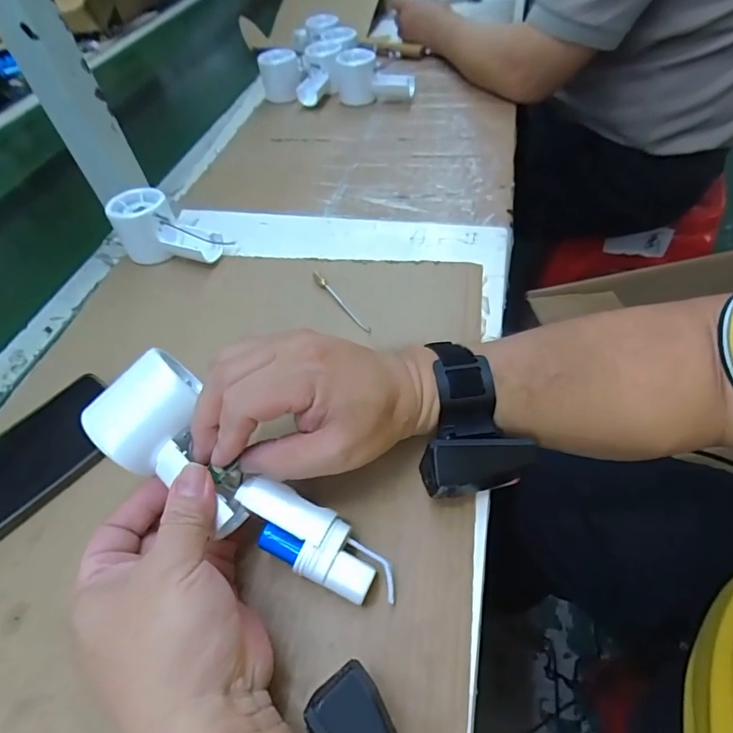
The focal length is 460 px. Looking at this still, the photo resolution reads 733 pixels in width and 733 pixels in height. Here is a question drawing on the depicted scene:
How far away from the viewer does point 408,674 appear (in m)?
0.245

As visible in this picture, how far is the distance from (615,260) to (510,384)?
2.613 feet

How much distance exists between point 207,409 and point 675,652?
41.4cm

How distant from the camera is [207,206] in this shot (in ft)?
1.808

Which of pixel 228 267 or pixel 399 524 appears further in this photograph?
pixel 228 267

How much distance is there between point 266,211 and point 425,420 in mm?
352

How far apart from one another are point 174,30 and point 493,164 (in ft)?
3.576

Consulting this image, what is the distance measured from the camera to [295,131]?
2.121ft

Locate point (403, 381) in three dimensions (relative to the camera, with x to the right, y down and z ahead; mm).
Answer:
(22, 9, 281)

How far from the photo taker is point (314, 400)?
0.244 meters

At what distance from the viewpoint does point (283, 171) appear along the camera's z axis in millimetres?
573

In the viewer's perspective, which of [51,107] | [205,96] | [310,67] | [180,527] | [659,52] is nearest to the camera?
[180,527]

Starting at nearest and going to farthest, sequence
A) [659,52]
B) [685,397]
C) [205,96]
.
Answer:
1. [685,397]
2. [659,52]
3. [205,96]

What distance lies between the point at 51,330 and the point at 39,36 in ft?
0.831

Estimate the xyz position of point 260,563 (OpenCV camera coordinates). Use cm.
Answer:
(-6.5, 12.2, 28.7)

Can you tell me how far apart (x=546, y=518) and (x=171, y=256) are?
1.576 ft

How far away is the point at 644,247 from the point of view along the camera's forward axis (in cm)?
88.2

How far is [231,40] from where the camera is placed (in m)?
1.290

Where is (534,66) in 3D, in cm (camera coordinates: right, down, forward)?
(21.9, -39.1, 60.4)

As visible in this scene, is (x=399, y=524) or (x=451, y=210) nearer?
(x=399, y=524)

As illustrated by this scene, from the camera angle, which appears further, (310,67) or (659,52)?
(310,67)

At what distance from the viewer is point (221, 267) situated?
1.551 ft

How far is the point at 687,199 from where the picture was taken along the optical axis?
78.8cm
